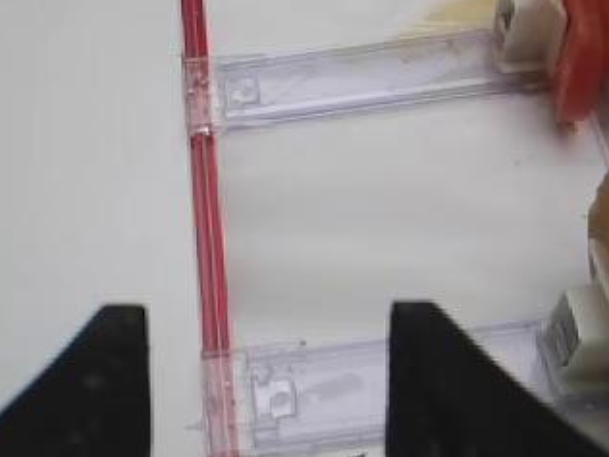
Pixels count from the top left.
Between pixel (x=143, y=4) and pixel (x=378, y=251), the more distant from the lens is pixel (x=143, y=4).
Straight-line distance, pixel (x=143, y=4) to pixel (x=475, y=24): 14.4 cm.
Pixel (x=442, y=0) sits 40.5 cm from the camera.
The camera sees pixel (x=193, y=388) at a depth of 32.2 cm.
